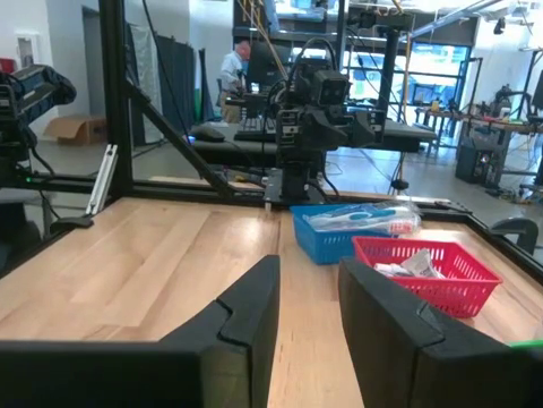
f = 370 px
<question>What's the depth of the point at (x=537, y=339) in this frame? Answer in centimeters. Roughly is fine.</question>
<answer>37 centimeters</answer>
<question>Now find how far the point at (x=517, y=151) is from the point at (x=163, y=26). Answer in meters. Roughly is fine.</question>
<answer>4.62 meters</answer>
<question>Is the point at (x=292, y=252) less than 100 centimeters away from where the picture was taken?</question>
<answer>Yes</answer>
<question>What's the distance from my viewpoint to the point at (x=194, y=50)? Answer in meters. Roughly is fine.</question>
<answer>4.93 meters</answer>
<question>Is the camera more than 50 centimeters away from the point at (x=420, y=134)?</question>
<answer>Yes</answer>
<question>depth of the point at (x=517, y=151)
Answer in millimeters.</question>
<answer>4287 millimeters</answer>
